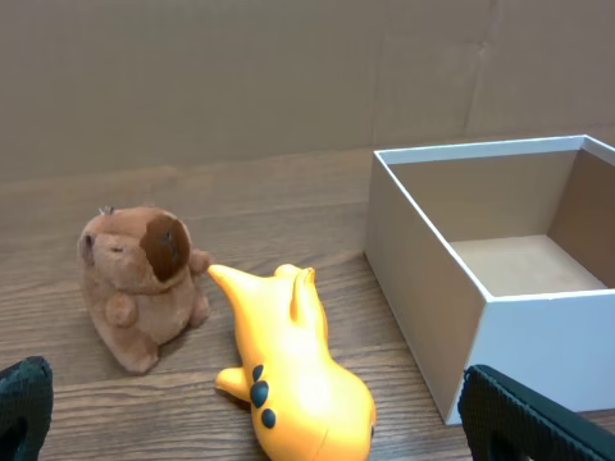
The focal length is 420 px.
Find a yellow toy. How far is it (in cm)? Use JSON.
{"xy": [311, 398], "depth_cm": 20.1}
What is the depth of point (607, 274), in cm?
34.0
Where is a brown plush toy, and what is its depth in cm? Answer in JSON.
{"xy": [144, 264], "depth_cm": 25.8}
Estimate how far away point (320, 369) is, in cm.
21.7
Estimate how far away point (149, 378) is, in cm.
29.4
